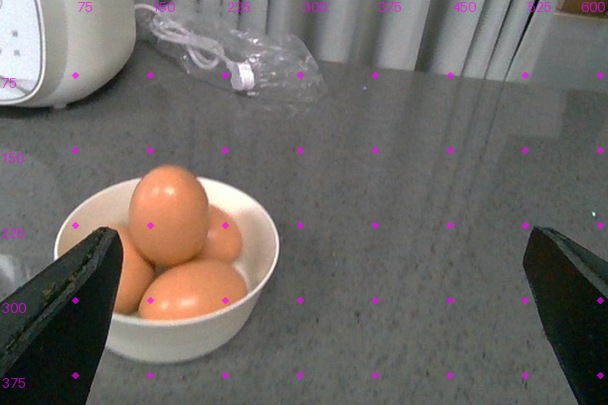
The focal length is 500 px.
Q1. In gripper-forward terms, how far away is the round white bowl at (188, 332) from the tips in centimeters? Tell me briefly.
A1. 7.5 centimeters more.

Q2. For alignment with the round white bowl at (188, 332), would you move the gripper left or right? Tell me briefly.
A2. Looks like left.

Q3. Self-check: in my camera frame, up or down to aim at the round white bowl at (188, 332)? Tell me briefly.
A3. Down.

